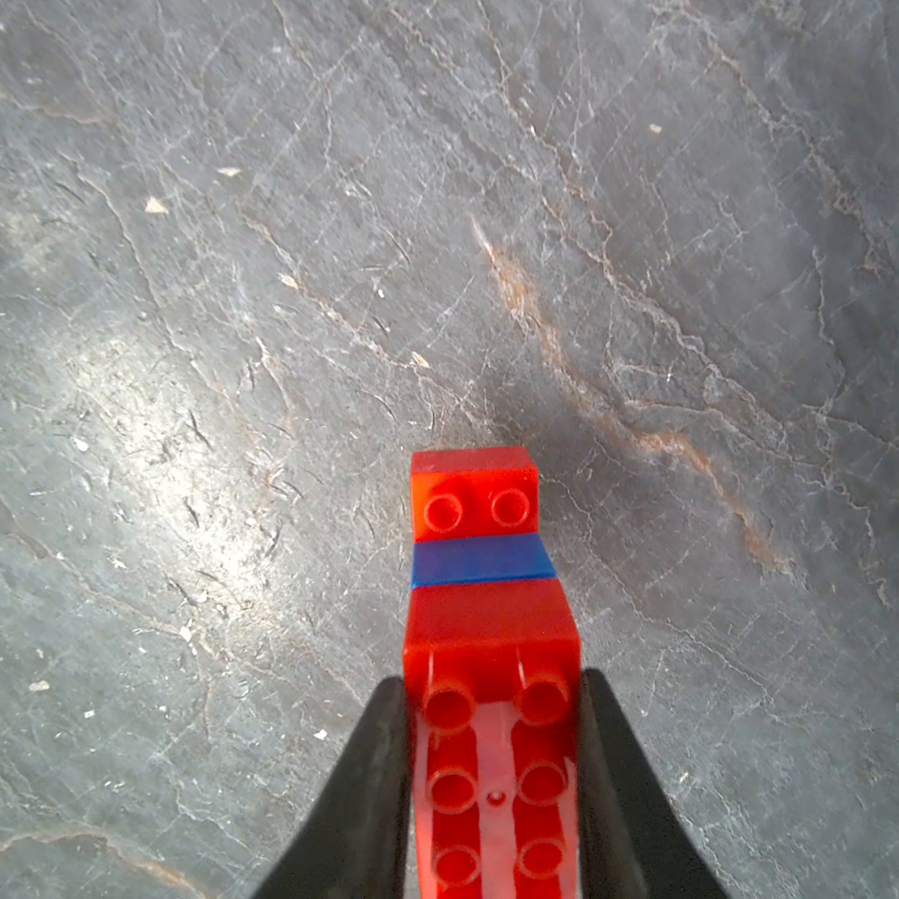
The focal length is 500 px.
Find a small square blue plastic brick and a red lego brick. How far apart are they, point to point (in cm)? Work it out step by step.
Small square blue plastic brick: at (478, 560), depth ≈ 11.2 cm
Red lego brick: at (473, 488), depth ≈ 12.2 cm
Difference in the image plane ≈ 1.4 cm
Depth difference = 12.2 - 11.2 = 1.0 cm
Straight-line distance = √(difference in the image plane² + depth difference²) = √(1.4² + 1.0²) = 1.7 cm
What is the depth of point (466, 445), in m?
0.181
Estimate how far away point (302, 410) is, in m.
0.171
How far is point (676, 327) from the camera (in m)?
0.180
